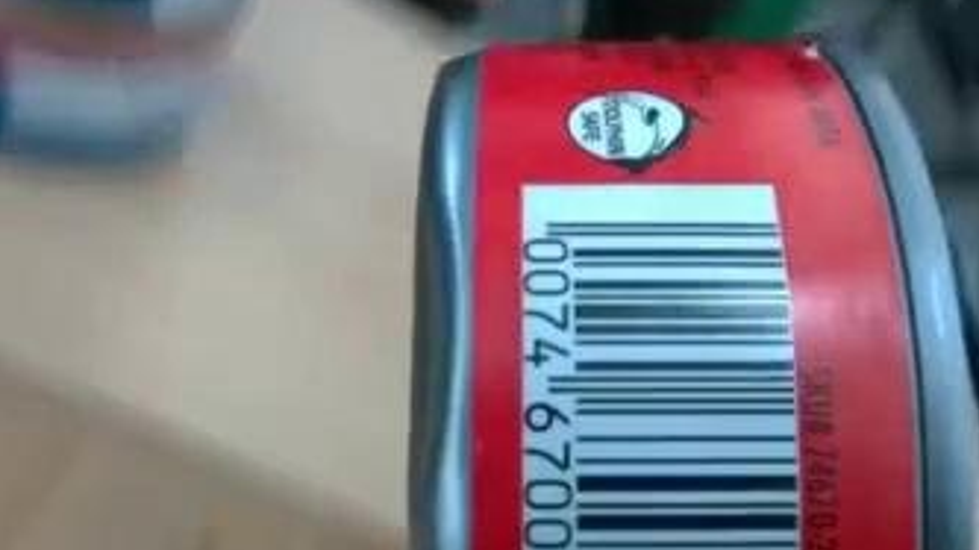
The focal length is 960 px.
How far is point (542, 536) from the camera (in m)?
0.06
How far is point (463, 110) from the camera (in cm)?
7.3
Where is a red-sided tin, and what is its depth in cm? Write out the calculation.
Position in the image: (692, 386)
Opposite edges: (416, 464), (972, 478)
Apparent span = √((972 - 416)² + (478 - 464)²) = 556 px
Physical span ≈ 3.7 cm
Distance from the camera = focal length · physical span / apparent span = 960 · 3.7 / 556 = 6.4 cm
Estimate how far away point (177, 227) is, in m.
0.42
